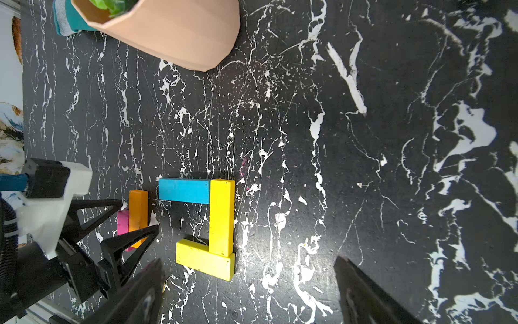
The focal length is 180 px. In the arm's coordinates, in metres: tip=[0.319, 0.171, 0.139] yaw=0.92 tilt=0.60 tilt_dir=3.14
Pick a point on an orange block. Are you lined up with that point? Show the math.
Orange block: at (137, 195)
Spot straight below the gripper: (294, 211)
Error right in the picture ≈ -0.246 m
Error up in the picture ≈ 0.003 m
Picture right, in the arm's axes = (cos(yaw), sin(yaw)) = (cos(0.92), sin(0.92)) = (0.606, 0.796)
Picture up, in the arm's axes = (-sin(yaw), cos(yaw)) = (-0.796, 0.606)
Move = error right × picture right + error up × picture up = -0.246 × (0.606, 0.796) + 0.003 × (-0.796, 0.606) = (-0.151, -0.194) m
Target = tip + move = (0.319, 0.171) + (-0.151, -0.194) = (0.168, -0.023) m
Distance to move = √((-0.151)² + (-0.194)²) = 0.246 m
Lined up (within 0.02 m)? 0.246 ≥ 0.02, so no
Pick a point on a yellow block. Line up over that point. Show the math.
Yellow block: at (195, 257)
Spot straight below the gripper: (294, 211)
Error right in the picture ≈ -0.133 m
Error up in the picture ≈ -0.070 m
Picture right, in the arm's axes = (cos(yaw), sin(yaw)) = (cos(0.92), sin(0.92)) = (0.606, 0.796)
Picture up, in the arm's axes = (-sin(yaw), cos(yaw)) = (-0.796, 0.606)
Move = error right × picture right + error up × picture up = -0.133 × (0.606, 0.796) + (-0.070) × (-0.796, 0.606) = (-0.025, -0.148) m
Target = tip + move = (0.319, 0.171) + (-0.025, -0.148) = (0.294, 0.023) m
Distance to move = √((-0.025)² + (-0.148)²) = 0.150 m
Lined up before moving (within 0.02 m)? 0.150 ≥ 0.02, so no
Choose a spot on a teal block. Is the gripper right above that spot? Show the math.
Teal block: at (186, 190)
Spot straight below the gripper: (294, 211)
Error right in the picture ≈ -0.146 m
Error up in the picture ≈ 0.016 m
Picture right, in the arm's axes = (cos(yaw), sin(yaw)) = (cos(0.92), sin(0.92)) = (0.606, 0.796)
Picture up, in the arm's axes = (-sin(yaw), cos(yaw)) = (-0.796, 0.606)
Move = error right × picture right + error up × picture up = -0.146 × (0.606, 0.796) + 0.016 × (-0.796, 0.606) = (-0.101, -0.107) m
Target = tip + move = (0.319, 0.171) + (-0.101, -0.107) = (0.218, 0.064) m
Distance to move = √((-0.101)² + (-0.107)²) = 0.147 m
Lined up (within 0.02 m)? 0.147 ≥ 0.02, so no
